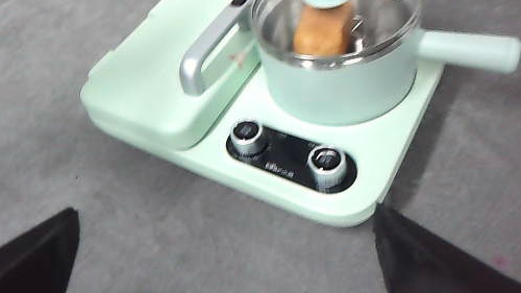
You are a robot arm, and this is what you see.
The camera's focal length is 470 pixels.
What is the two-direction offset between the gripper axis and the lid at pixel 336,5?
Answer:
9.9 cm to the right / 0.5 cm up
In the approach direction, what's the distance between the fingertips and the lid at pixel 336,5?
Answer:
About 32.6 cm
